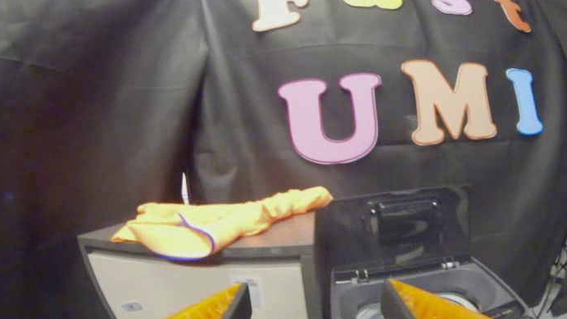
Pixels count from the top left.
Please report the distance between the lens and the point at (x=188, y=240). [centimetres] 30.9 centimeters or so.
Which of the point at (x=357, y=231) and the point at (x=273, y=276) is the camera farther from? The point at (x=357, y=231) is further.
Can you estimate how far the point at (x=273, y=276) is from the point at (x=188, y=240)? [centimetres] 12.3 centimeters
